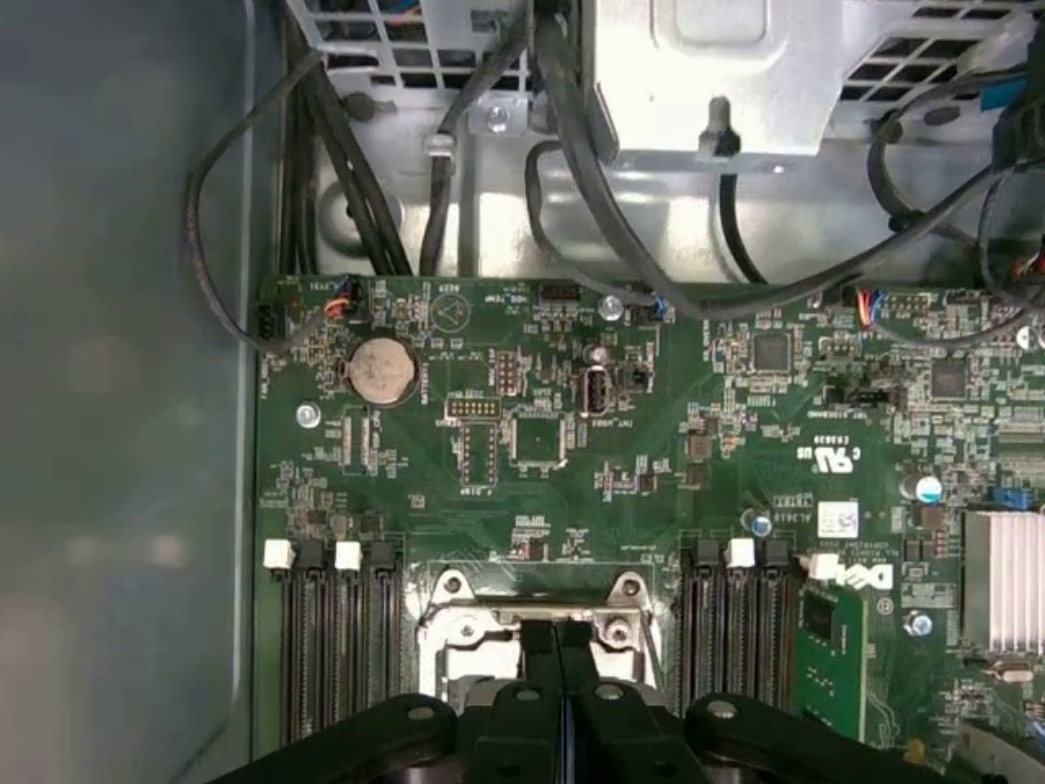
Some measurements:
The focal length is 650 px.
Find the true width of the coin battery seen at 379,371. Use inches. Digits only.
0.8
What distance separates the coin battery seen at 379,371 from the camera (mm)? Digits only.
198
